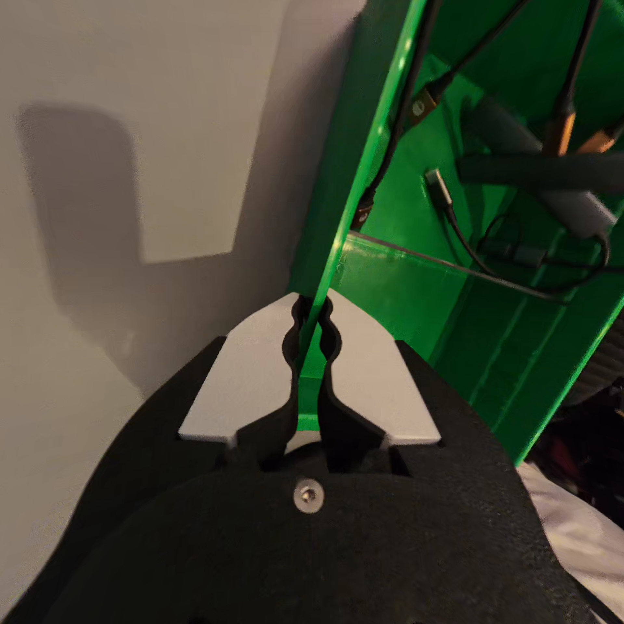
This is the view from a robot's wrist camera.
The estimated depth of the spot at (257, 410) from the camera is 6.9 cm.
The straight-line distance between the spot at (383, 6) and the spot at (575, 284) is 20.4 cm.
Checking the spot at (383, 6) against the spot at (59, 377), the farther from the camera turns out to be the spot at (59, 377).
